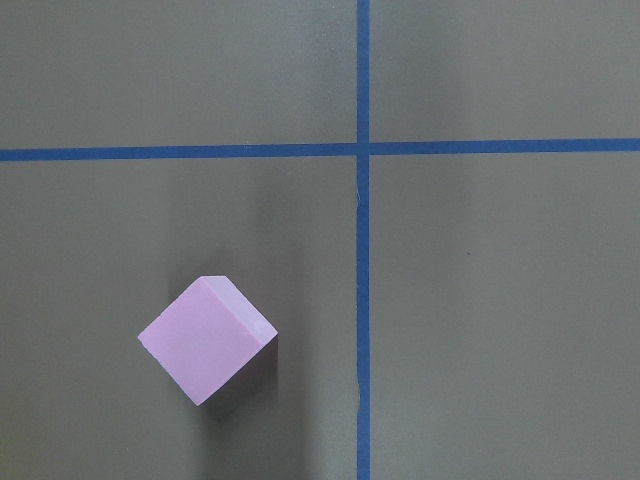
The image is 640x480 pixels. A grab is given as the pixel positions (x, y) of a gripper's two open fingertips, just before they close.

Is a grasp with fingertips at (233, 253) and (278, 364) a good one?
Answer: No

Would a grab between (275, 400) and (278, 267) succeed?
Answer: No

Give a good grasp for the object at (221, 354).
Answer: [[153, 313], [273, 357]]

